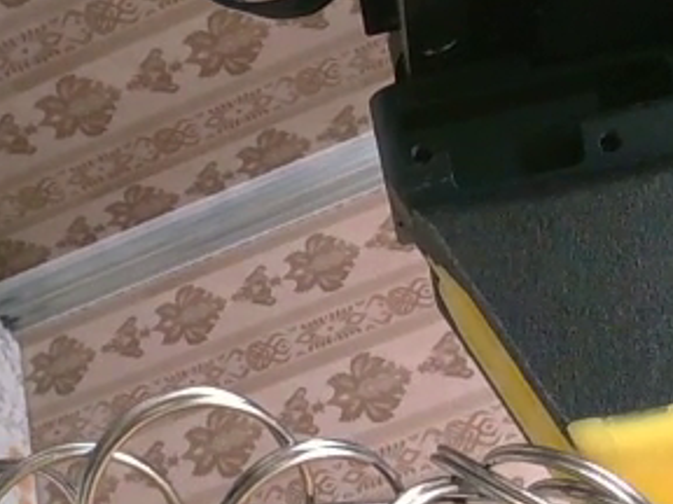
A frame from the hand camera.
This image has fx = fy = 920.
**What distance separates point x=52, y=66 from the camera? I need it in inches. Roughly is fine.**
29 in

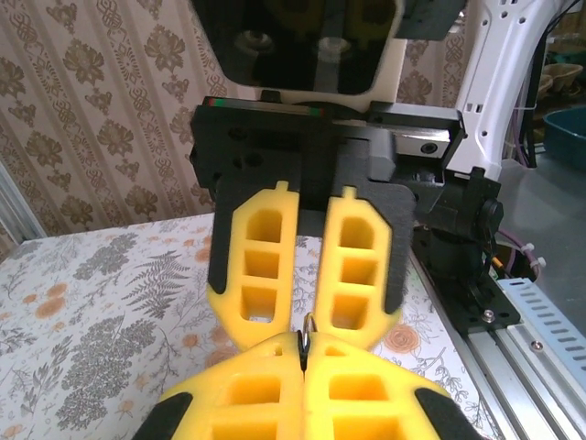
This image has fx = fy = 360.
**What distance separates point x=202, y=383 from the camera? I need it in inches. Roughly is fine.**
3 in

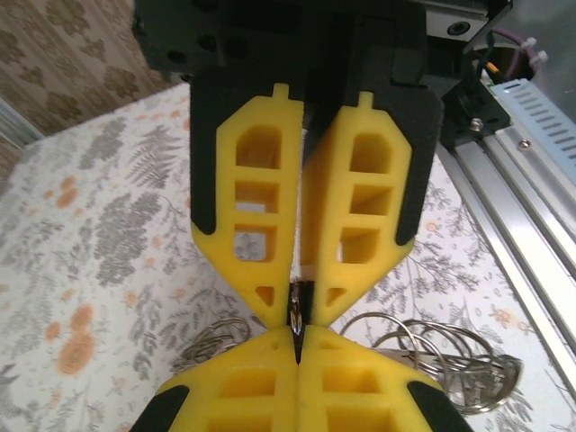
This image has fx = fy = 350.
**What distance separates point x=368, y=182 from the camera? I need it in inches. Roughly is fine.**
3 in

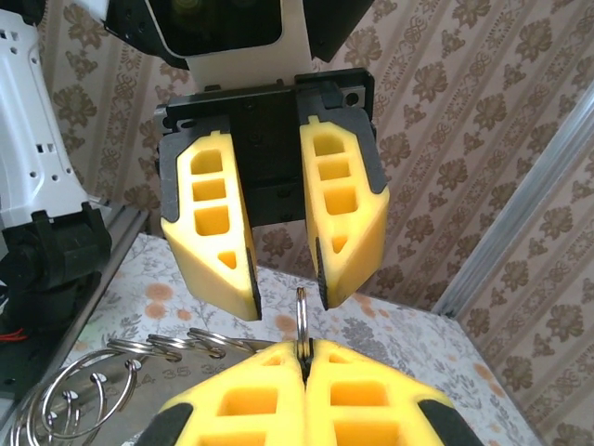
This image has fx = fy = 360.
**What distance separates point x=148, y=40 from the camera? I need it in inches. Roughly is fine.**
9 in

